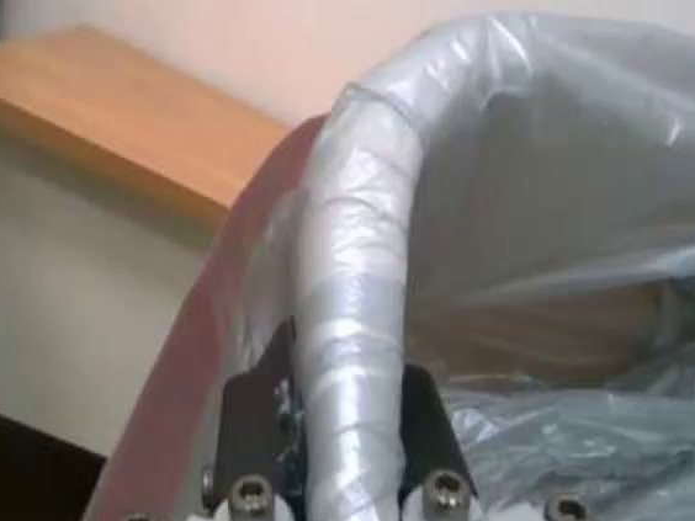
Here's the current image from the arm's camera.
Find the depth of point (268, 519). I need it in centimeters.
9.9 centimeters
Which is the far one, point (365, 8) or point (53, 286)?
Point (365, 8)
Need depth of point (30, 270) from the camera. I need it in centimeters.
36.1 centimeters
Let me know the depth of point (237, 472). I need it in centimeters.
11.0 centimeters
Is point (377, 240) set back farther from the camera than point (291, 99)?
No
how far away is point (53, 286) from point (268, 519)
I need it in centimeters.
31.9 centimeters
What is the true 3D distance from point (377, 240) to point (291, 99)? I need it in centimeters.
58.0 centimeters
